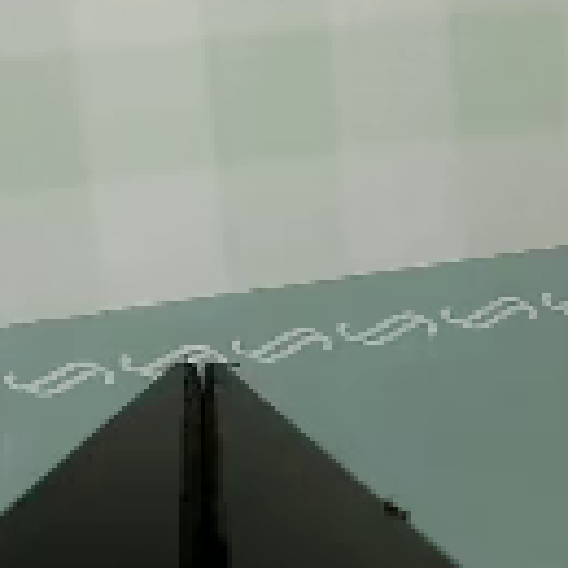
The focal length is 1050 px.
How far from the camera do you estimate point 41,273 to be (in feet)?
1.013

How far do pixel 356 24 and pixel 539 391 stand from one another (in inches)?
5.30

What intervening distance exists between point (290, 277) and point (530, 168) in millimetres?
87

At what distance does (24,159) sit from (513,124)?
0.507 feet

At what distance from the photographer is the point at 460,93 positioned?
1.095 feet

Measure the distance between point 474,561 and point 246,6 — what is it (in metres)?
0.195

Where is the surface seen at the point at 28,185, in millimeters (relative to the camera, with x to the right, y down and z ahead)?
(-75, -29, 304)

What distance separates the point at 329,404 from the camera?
1.104 feet

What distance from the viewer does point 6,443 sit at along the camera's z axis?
31.3 cm

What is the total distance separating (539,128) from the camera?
0.342m

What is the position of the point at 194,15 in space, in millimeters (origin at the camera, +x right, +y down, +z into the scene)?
(-27, -80, 310)

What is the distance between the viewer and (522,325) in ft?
1.147

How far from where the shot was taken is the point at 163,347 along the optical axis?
0.321m

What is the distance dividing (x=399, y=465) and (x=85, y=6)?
0.175 meters

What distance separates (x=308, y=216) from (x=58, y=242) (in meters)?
0.077

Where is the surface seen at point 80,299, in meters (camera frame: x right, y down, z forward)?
(-0.061, 0.005, 0.313)

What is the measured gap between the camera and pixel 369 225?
13.07 inches

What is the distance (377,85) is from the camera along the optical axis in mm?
327
